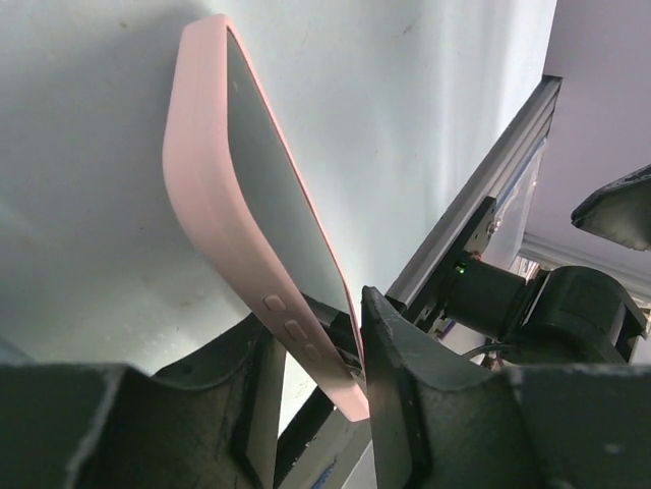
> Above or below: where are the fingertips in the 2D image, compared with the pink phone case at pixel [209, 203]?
below
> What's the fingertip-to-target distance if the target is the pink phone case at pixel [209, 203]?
0.088 m
